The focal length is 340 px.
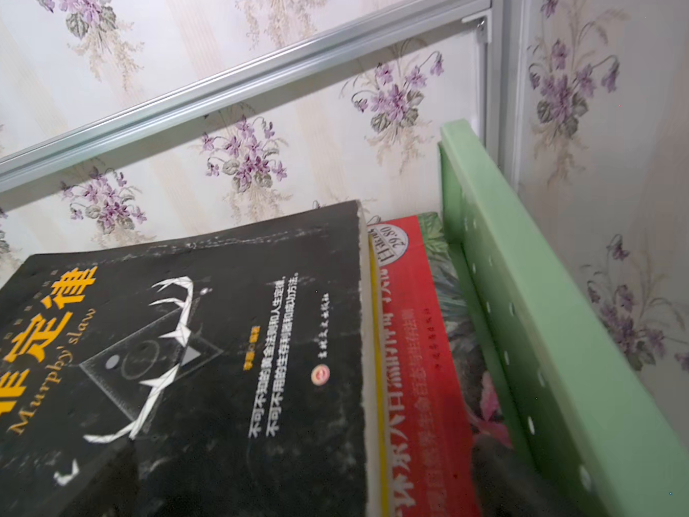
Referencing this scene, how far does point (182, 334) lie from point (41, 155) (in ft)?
1.593

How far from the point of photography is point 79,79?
15.47 inches

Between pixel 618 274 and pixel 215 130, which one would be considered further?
pixel 215 130

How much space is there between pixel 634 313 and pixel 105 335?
41.7 cm

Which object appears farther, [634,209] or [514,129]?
[514,129]

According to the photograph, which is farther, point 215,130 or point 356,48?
point 215,130

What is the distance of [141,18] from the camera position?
372 millimetres

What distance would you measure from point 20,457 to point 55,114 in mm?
472

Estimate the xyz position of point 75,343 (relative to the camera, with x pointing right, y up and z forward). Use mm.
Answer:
(-118, -35, 136)

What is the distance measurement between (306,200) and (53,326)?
16.01 inches

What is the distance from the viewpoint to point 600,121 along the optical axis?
1.055ft

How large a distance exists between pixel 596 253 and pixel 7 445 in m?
0.453

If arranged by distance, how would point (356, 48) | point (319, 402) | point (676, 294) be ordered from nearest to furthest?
1. point (319, 402)
2. point (676, 294)
3. point (356, 48)

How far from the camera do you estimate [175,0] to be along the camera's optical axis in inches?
14.50

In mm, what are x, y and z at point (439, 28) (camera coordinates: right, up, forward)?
(107, 250, 420)

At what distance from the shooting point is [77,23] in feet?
1.197

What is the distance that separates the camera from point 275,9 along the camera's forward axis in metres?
0.386

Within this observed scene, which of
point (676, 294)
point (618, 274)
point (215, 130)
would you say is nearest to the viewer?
point (676, 294)

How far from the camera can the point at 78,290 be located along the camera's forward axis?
16.1cm

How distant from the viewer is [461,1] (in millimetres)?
389

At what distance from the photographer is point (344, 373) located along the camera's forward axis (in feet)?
0.343

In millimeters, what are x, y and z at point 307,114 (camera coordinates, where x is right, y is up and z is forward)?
(-51, 179, 459)

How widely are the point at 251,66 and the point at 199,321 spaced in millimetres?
374
